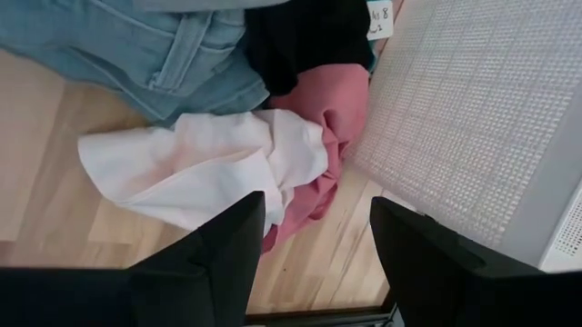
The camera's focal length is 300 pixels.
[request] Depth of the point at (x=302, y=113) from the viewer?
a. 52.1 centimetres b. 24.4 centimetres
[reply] b.
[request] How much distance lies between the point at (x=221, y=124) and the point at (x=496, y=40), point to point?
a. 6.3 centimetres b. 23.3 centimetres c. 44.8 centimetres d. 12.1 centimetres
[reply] b.
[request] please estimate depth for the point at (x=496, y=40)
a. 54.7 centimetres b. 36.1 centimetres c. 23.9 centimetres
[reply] c.
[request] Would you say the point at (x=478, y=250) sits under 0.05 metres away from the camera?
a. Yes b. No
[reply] b.
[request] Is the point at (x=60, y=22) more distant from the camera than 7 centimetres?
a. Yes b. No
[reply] a.
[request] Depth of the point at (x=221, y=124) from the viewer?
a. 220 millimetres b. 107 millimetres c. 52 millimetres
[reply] a.
